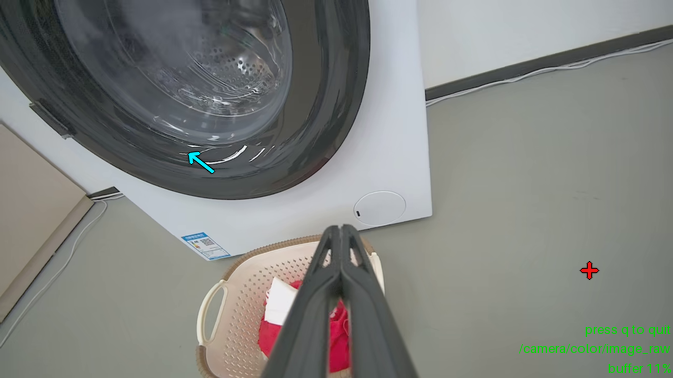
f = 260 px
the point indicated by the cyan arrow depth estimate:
43.8 centimetres
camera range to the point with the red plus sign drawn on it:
43.1 centimetres
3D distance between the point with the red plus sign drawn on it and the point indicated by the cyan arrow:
71.5 centimetres
